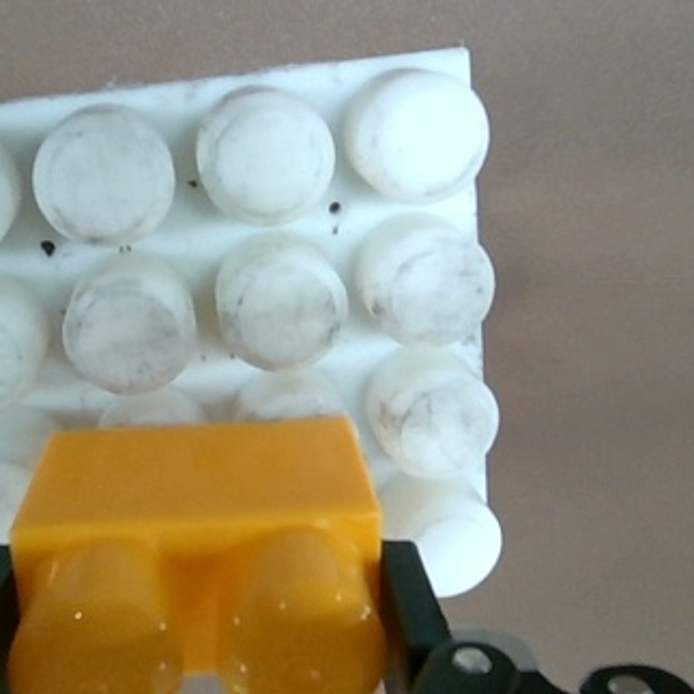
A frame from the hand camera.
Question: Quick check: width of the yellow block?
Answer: It's about 2.3 in across.

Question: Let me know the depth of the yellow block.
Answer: About 5.3 in from the camera.

